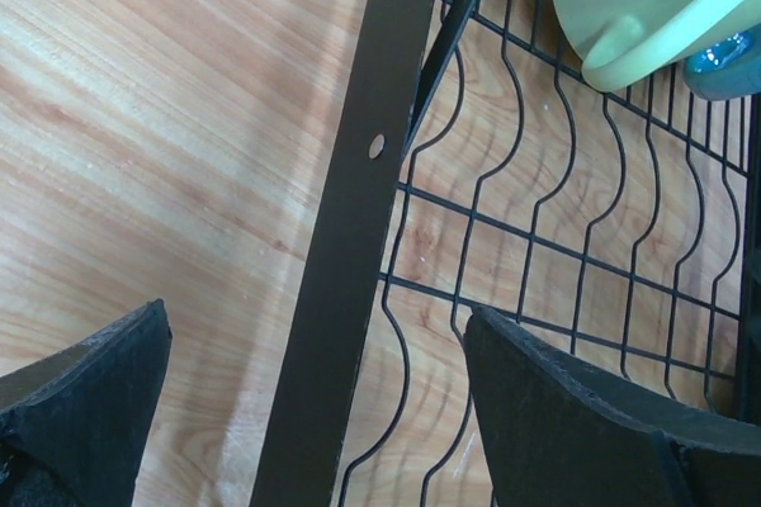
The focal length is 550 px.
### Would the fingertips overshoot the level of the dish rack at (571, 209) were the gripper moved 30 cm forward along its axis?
yes

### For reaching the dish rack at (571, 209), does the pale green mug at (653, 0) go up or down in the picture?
down

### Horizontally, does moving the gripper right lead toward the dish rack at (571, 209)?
yes

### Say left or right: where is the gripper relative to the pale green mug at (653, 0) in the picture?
left

